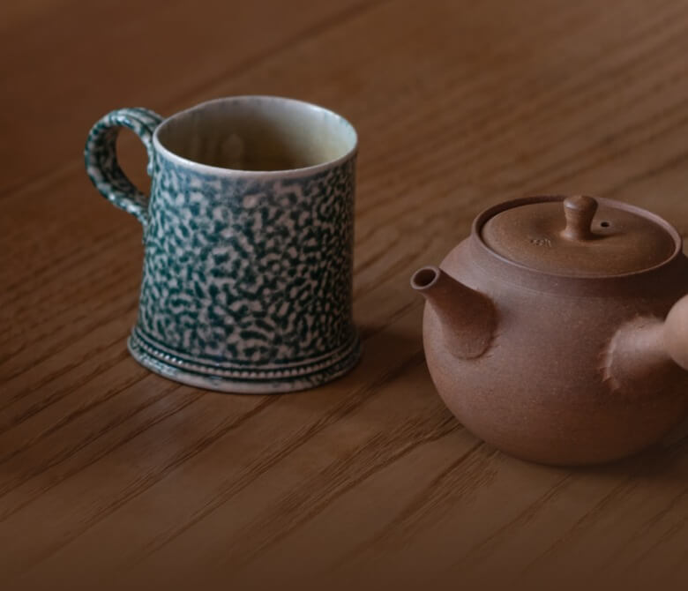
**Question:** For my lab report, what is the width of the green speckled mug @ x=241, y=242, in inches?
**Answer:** ~3.3 inches

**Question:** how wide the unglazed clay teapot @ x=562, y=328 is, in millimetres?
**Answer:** ~101 millimetres

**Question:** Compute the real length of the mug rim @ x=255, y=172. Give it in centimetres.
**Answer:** ~7.8 centimetres

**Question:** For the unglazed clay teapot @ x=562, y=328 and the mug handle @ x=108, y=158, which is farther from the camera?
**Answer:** The mug handle

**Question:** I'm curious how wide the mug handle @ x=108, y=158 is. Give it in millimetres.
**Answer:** ~28 millimetres

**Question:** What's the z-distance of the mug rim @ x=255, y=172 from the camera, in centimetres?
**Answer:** ~75.3 centimetres

